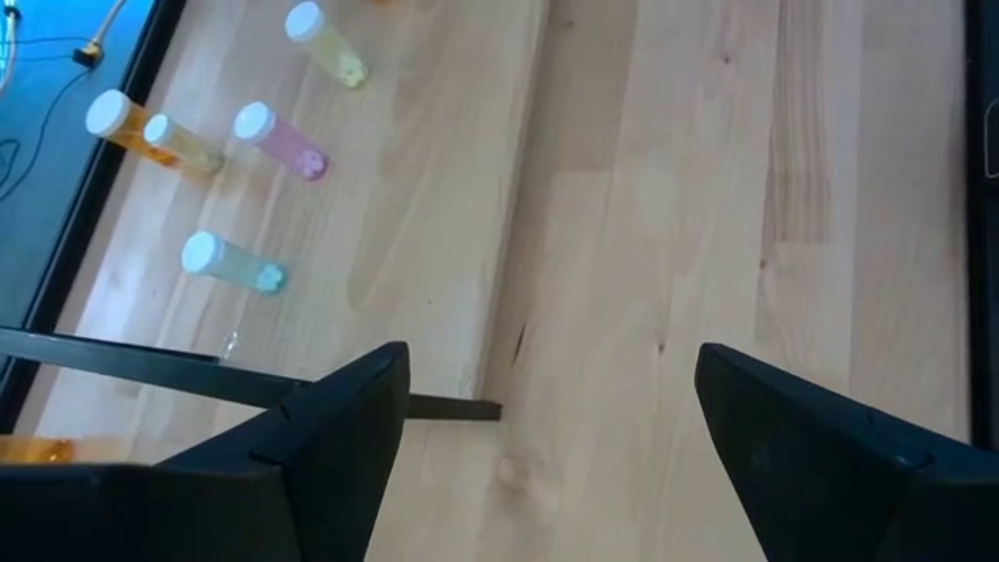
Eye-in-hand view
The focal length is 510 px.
To measure how far the white cap @ 255,122 is from the gripper, holding the tape's zero end at the white cap @ 255,122, which way would the tape run as seen from the camera, left or right? Right.
A curtain is lowered over the photo from its top edge. Which of the white cap @ 255,122 or the small bottle @ 213,258 gets covered first? The white cap.
